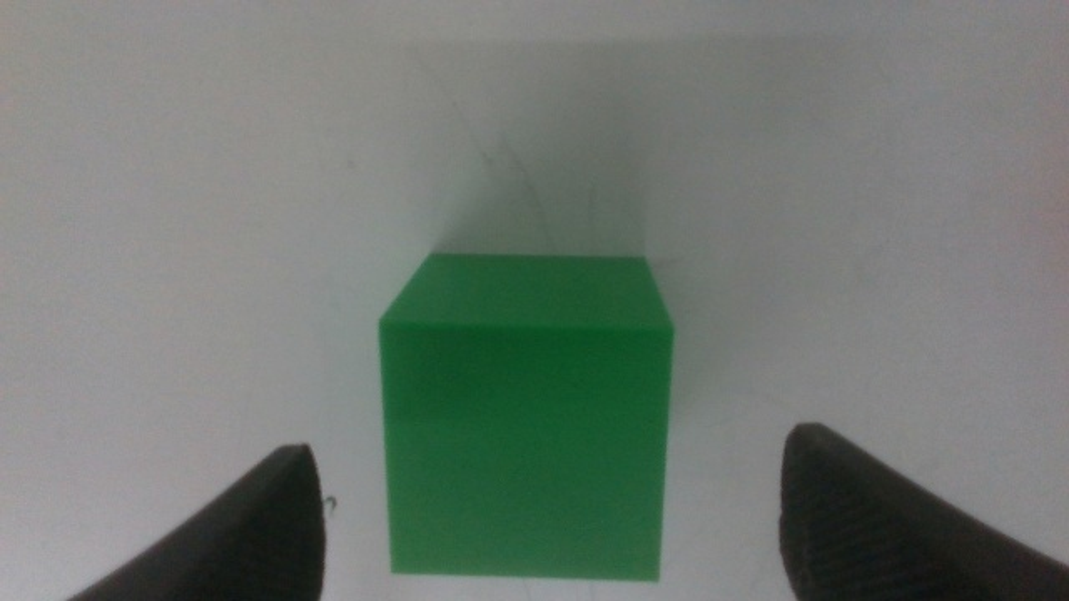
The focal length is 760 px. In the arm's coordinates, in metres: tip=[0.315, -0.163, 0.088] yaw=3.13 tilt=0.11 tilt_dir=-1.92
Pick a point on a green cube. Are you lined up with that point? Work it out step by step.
Green cube: at (526, 414)
Going straight down, the gripper lands at: (556, 472)
Error right in the picture ≈ -0.005 m
Error up in the picture ≈ 0.010 m
Picture right, in the arm's axes = (cos(yaw), sin(yaw)) = (cos(3.13), sin(3.13)) = (-1.000, 0.012)
Picture up, in the arm's axes = (-sin(yaw), cos(yaw)) = (-0.012, -1.000)
Move = error right * picture right + error up * picture up = -0.005 * (-1.000, 0.012) + 0.010 * (-0.012, -1.000) = (0.005, -0.010) m
Goal = tip + move = (0.315, -0.163) + (0.005, -0.010) = (0.320, -0.173) m
Distance to move = sqrt(0.005^2 + (-0.010)^2) = 0.011 m
Lined up (within 0.02 m)? 0.011 < 0.02, so yes
